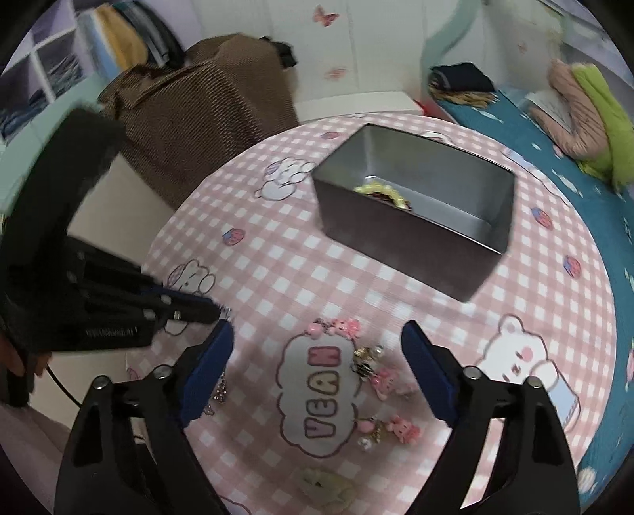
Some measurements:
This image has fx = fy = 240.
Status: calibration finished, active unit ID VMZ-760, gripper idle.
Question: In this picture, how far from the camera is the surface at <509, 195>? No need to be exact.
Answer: 6 in.

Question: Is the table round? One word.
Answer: Yes

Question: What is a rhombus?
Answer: A rhombus is a four-sided flat shape whose sides are all the same length.

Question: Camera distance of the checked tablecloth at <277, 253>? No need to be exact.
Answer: 9 in.

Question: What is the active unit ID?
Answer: The active unit ID is VMZ-760.

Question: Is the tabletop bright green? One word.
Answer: No

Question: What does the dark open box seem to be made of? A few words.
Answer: Dark grey metal

